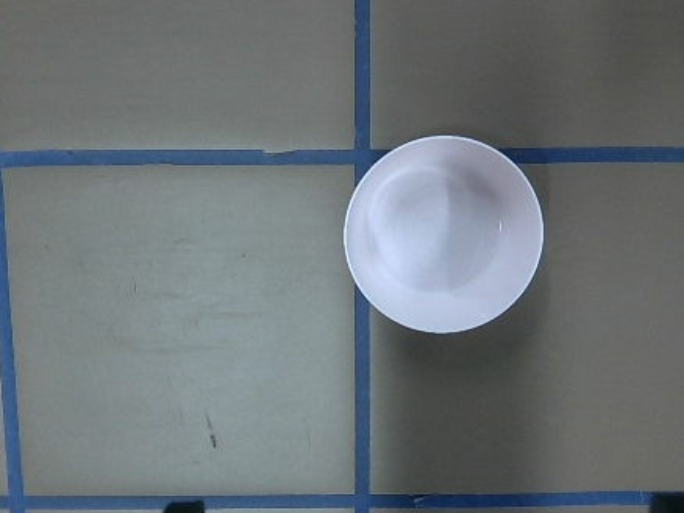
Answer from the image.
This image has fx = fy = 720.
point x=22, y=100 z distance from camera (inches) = 19
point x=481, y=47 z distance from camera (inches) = 18
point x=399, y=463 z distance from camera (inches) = 20
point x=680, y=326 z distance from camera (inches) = 19
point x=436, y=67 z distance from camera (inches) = 18
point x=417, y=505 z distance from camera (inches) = 20
